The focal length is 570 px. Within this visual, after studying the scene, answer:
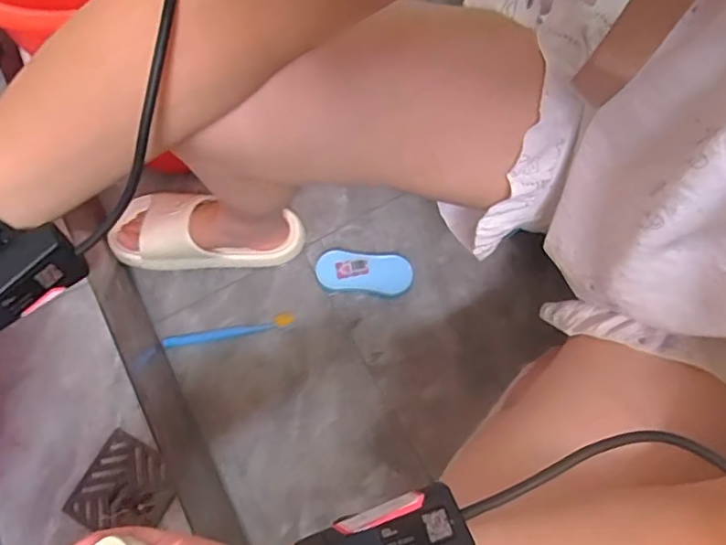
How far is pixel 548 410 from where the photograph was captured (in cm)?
39.1

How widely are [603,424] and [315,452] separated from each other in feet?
1.429

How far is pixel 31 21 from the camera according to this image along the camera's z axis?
1.712 ft

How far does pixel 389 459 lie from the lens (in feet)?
2.349

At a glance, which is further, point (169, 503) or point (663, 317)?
point (169, 503)

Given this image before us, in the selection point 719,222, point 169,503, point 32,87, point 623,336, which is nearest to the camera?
point 32,87

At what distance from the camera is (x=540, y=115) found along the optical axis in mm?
408

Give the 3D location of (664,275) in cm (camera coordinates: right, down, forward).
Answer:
(18.5, 0.2, 34.7)

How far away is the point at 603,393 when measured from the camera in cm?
38.2

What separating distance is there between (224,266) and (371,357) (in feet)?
0.794

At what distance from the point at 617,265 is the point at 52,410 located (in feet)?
1.746

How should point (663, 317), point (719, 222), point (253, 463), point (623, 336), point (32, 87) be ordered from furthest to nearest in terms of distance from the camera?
point (253, 463)
point (623, 336)
point (663, 317)
point (719, 222)
point (32, 87)

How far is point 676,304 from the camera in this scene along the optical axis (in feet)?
1.168

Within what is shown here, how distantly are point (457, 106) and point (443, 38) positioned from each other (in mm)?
49

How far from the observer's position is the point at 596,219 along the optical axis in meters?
0.402

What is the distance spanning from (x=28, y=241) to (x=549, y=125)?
345 millimetres

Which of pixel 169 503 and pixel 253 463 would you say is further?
pixel 253 463

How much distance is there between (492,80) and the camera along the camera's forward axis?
371 mm

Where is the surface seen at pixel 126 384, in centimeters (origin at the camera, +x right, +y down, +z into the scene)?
(-23.8, 11.3, 57.1)

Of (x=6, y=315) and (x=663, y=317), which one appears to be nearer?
(x=6, y=315)

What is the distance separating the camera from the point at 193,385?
73.5 cm

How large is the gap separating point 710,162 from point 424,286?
21.19 inches

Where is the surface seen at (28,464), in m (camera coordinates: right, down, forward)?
(-0.321, 0.184, 0.544)
